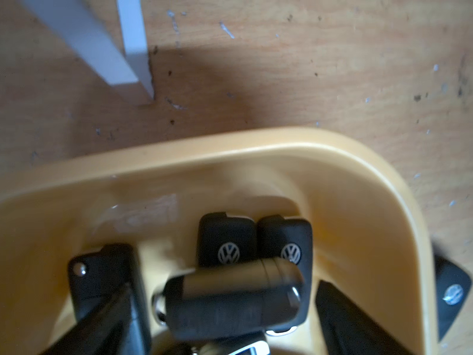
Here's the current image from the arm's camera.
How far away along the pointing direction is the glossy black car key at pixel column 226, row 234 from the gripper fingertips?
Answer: approx. 0.017 m
